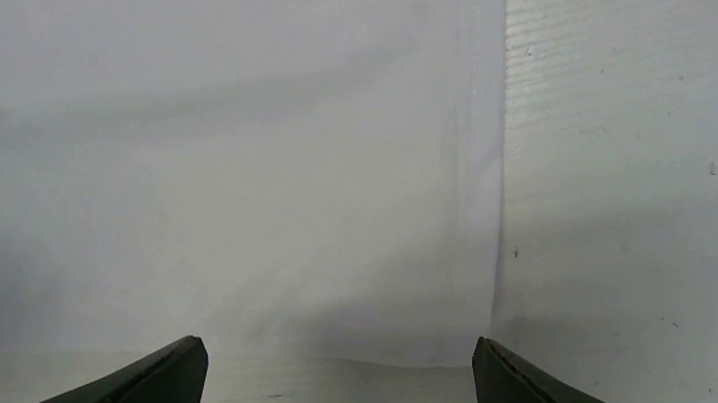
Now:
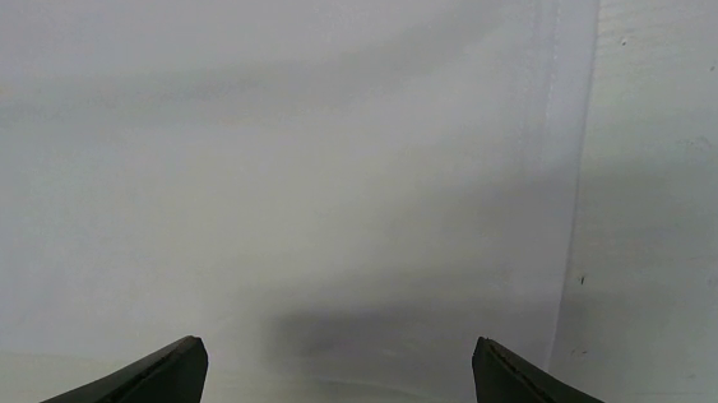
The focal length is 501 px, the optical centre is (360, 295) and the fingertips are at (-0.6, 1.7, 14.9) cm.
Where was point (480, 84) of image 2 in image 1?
[417, 91]
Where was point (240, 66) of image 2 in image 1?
[221, 85]
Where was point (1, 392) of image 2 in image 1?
[2, 390]
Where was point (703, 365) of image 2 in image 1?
[625, 323]
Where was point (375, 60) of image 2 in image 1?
[333, 76]
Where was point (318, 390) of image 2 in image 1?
[294, 370]
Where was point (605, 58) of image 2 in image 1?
[515, 66]
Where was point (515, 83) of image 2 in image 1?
[445, 89]
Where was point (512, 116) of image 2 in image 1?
[444, 117]
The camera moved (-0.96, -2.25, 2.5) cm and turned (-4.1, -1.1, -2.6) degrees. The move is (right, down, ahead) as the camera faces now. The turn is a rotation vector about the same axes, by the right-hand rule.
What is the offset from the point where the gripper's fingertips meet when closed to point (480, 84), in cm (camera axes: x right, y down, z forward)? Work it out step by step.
Match in image 1: (417, 91)
Lens distortion: small
Corrected for the turn = (417, 91) rotated by (4.1, 1.1, 2.6) degrees = (439, 50)
Shift in x = 439 − 480 = -41 px
Pixels from centre = 439 − 360 = 79 px
Depth = (focal length × move right − pixels from centre × move ahead) / shift = (501 × (-0.96) − 79 × 2.5) / (-41) = (-480.96 − 197.5) / (-41) = -678.46 / (-41) = 16.5 cm
Right of the camera = (x − centre x) × depth / focal length = (480 − 360) × 16.5 / 501 = 4.0 cm
Down from the camera = (y − centre y) × depth / focal length = (84 − 295) × 16.5 / 501 = -6.9 cm
Offset = (right, down, depth) − fingertips = (4.0, -6.9, 16.5) − (-0.6, 1.7, 14.9) = (4.6, -8.6, 1.6) cm
Would the fingertips close on that exact spot? no
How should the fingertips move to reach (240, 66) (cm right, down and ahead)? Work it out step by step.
Match in image 1: (221, 85)
Lens distortion: small
Corrected for the turn = (221, 85) rotated by (4.1, 1.1, 2.6) degrees = (238, 37)
Shift in y = 37 − 66 = -29 px
Pixels from centre = 37 − 295 = -258 px
Depth = (focal length × move down − pixels from centre × move ahead) / shift = (501 × (-2.25) − (-258) × 2.5) / (-29) = (-1127.25 − (-645)) / (-29) = -482.25 / (-29) = 16.6 cm
Right of the camera = (x − centre x) × depth / focal length = (240 − 360) × 16.6 / 501 = -4.0 cm
Down from the camera = (y − centre y) × depth / focal length = (66 − 295) × 16.6 / 501 = -7.6 cm
Offset = (right, down, depth) − fingertips = (-4.0, -7.6, 16.6) − (-0.6, 1.7, 14.9) = (-3.4, -9.3, 1.7) cm
Would the fingertips close on that exact spot? no
